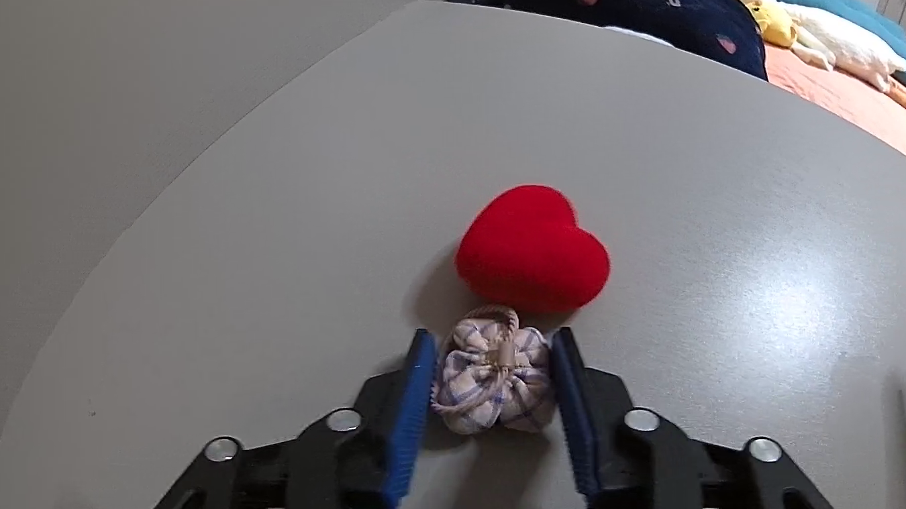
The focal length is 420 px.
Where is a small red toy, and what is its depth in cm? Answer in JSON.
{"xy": [525, 255], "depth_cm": 12.4}
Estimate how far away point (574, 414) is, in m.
0.085
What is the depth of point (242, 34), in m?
0.191
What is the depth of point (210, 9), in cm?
16.1
